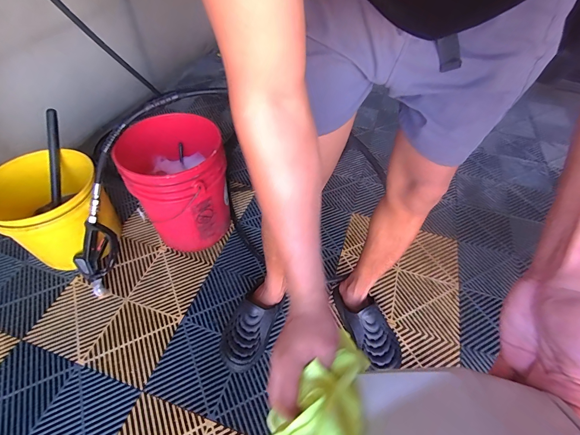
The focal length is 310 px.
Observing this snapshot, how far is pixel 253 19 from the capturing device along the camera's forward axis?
22.3cm

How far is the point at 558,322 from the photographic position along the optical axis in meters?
0.246

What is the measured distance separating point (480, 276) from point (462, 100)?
2.542 ft

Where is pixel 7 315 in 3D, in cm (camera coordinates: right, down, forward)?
(-83.9, 29.0, 91.3)

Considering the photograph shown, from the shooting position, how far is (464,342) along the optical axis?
34.73 inches

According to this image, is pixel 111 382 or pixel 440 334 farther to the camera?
pixel 440 334

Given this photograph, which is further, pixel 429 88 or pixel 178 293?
pixel 178 293

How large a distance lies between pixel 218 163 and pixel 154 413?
2.188ft

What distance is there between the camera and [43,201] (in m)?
1.000

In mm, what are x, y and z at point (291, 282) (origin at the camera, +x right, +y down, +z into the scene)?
(2, 84, 393)

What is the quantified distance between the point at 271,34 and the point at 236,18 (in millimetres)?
27

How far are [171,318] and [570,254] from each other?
918 mm

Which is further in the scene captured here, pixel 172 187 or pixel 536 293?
pixel 172 187

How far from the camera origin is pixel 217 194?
3.039 feet

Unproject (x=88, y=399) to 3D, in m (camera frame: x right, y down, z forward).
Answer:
(-0.515, 0.466, 0.785)

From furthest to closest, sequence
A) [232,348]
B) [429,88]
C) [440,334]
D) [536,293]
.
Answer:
1. [440,334]
2. [232,348]
3. [429,88]
4. [536,293]

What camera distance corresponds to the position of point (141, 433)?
73.7 centimetres

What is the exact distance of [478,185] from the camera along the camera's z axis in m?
1.297

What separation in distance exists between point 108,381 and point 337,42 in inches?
37.32

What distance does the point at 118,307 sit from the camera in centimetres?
93.1

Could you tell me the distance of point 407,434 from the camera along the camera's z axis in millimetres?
406

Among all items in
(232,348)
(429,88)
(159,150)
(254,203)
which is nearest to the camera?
(429,88)

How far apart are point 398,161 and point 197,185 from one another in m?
0.527
